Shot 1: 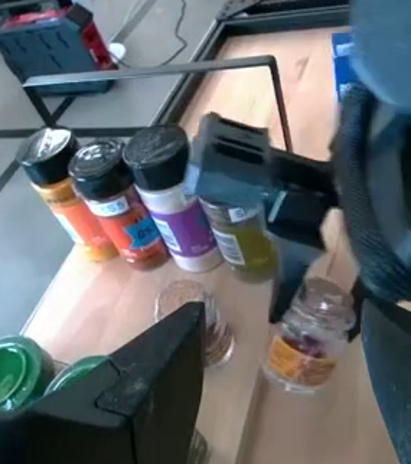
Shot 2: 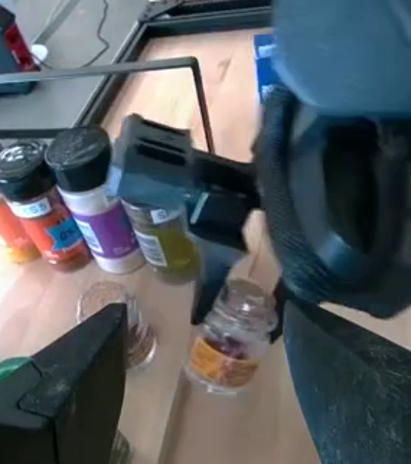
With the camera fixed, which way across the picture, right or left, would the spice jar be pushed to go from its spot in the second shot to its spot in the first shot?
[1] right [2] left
1
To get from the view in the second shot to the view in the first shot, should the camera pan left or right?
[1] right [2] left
2
